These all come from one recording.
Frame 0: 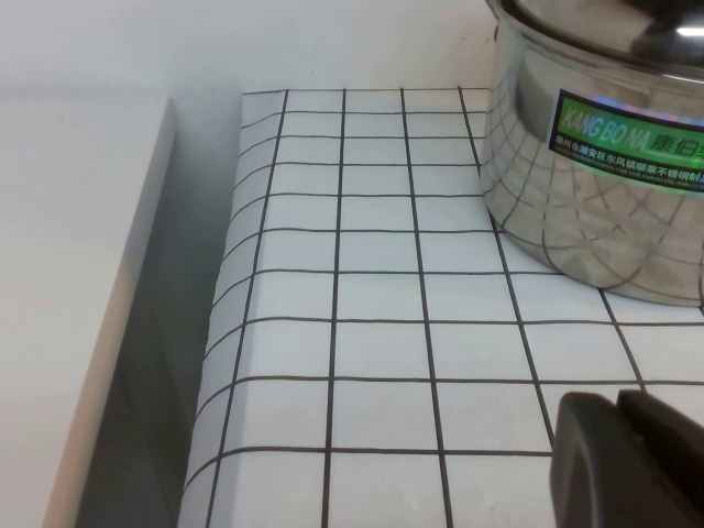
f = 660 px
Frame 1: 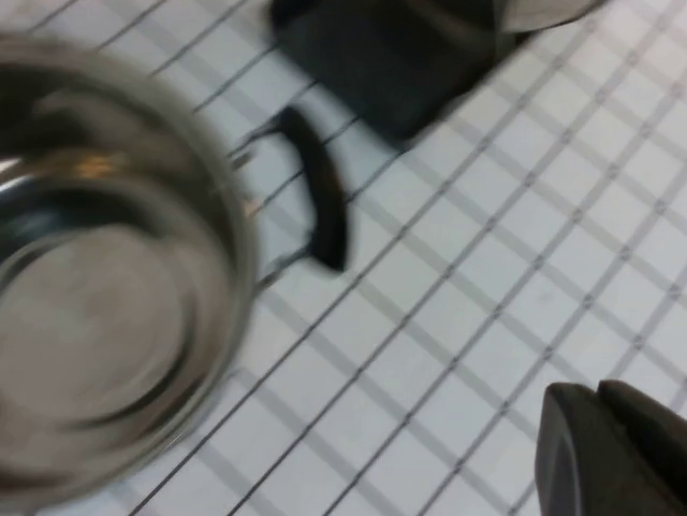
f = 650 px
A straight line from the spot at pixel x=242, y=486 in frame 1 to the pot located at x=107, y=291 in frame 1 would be 0.144m long.
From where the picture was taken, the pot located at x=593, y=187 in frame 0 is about 0.323m away.
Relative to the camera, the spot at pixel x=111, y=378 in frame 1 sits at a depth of 0.388m.
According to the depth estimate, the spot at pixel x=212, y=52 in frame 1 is 0.474m from the camera.
